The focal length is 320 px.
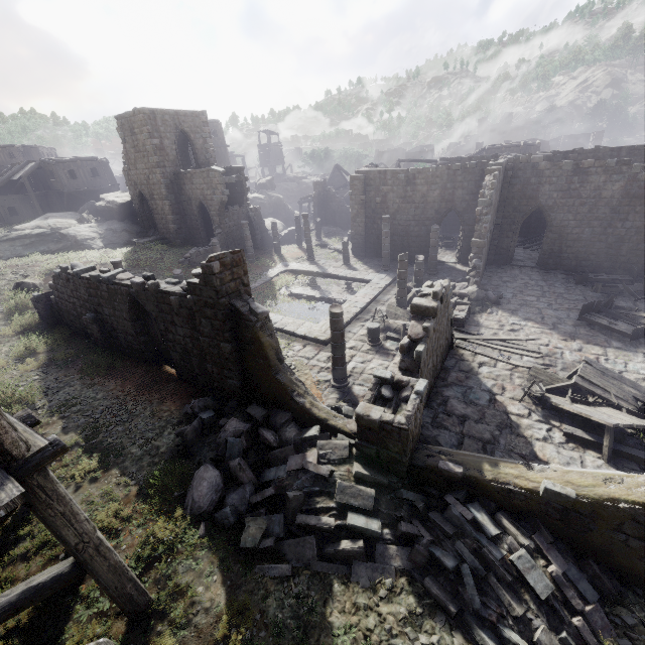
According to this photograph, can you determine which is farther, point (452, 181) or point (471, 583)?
point (452, 181)

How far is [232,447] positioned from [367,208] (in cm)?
2235

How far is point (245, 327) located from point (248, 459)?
12.3ft

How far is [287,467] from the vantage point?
8.58m

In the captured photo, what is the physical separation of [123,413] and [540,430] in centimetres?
1395

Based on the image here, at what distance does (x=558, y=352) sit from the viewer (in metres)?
13.5

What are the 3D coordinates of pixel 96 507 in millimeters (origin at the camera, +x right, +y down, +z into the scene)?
(-5771, 4717, 8227)

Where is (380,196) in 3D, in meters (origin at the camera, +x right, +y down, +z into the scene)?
(4.56, -9.95, 25.38)

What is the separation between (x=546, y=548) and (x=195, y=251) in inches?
997

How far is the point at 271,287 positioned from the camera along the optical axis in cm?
2283

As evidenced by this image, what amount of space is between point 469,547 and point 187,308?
32.5ft

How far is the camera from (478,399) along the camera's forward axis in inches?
450

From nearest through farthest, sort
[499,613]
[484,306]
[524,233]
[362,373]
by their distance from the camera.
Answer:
[499,613], [362,373], [484,306], [524,233]

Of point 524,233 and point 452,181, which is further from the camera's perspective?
point 524,233

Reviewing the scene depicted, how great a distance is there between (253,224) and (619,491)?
93.5 feet

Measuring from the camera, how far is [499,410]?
1091 centimetres

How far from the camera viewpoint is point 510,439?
9.79 meters

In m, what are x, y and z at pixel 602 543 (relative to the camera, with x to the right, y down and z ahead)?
(5.66, 4.48, 6.53)

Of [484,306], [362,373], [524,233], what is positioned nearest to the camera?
[362,373]

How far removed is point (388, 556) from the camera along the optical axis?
6980 millimetres

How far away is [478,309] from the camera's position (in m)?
17.3

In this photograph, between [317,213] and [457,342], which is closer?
[457,342]

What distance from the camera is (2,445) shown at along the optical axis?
13.5 ft
